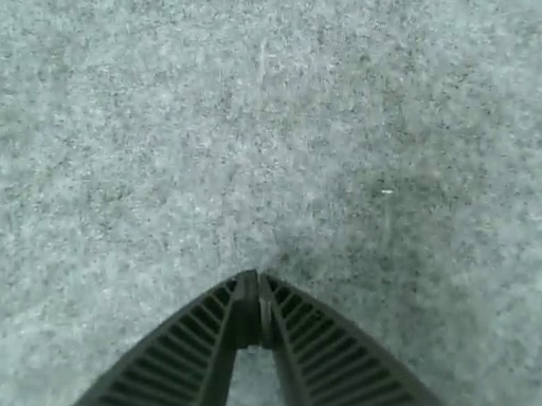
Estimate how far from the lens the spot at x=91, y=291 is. Roughly 5.7 inches
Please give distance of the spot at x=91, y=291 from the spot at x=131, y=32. Roughly 3.4 inches
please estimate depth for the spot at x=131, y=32 Roughly 6.4 inches
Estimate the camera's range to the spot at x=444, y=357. Roughly 5.8 inches
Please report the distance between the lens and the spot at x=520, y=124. Roughly 6.5 inches
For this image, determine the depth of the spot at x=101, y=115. Roughly 6.1 inches
